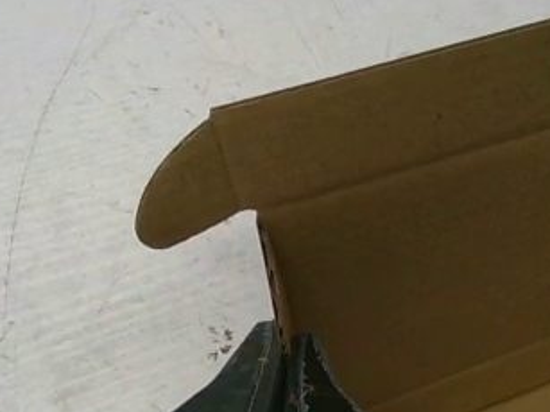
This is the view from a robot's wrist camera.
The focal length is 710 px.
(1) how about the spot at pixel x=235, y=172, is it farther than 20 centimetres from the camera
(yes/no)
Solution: No
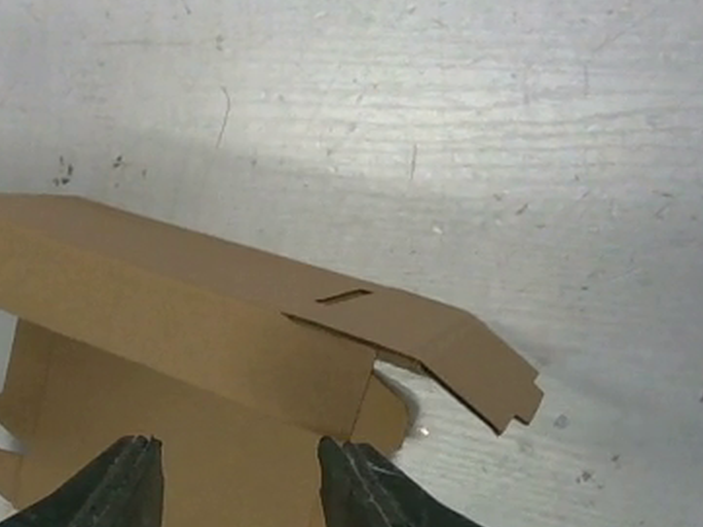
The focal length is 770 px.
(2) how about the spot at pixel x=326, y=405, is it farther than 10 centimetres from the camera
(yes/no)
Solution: Yes
